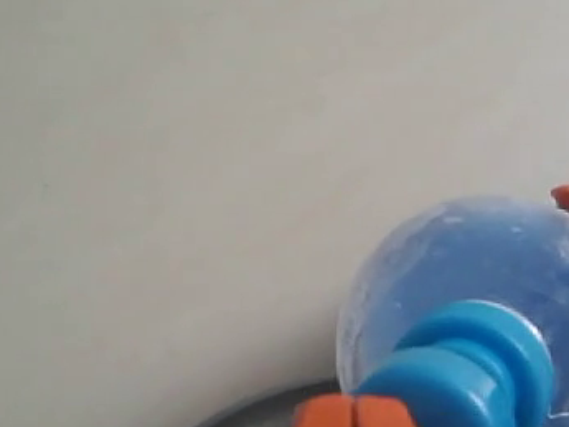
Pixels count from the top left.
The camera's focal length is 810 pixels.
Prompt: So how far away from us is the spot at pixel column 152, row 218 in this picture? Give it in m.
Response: 0.385 meters.

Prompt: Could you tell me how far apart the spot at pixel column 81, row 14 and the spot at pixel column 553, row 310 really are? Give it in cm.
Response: 32.0 centimeters.

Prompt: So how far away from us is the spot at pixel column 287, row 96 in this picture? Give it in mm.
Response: 416 millimeters.

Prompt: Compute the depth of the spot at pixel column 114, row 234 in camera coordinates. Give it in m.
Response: 0.380 meters.

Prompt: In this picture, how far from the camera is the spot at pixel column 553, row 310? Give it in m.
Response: 0.171 meters.

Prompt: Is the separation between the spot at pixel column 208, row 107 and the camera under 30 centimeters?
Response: No.

